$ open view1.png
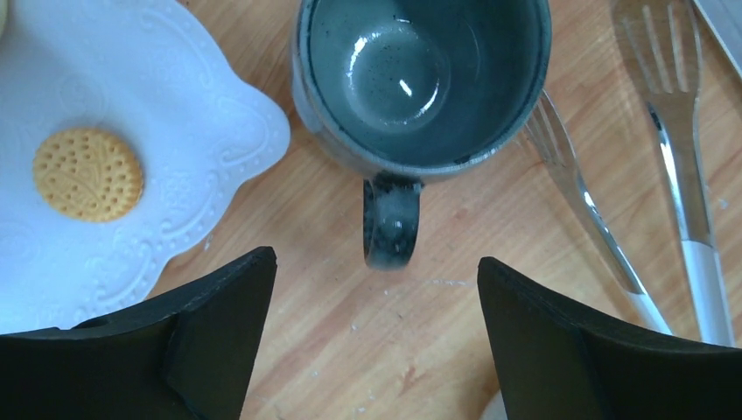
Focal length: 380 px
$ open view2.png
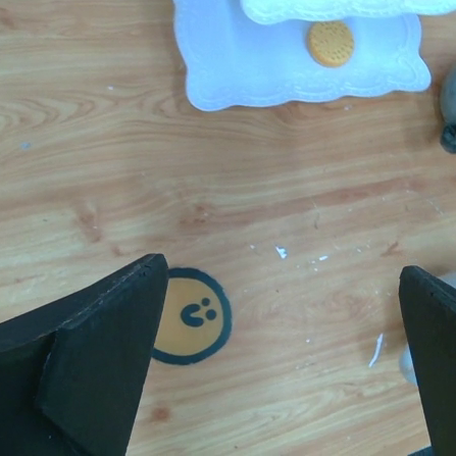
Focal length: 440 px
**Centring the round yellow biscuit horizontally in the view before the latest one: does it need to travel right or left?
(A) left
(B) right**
B

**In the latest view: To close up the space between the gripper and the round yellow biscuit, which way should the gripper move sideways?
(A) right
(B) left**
A

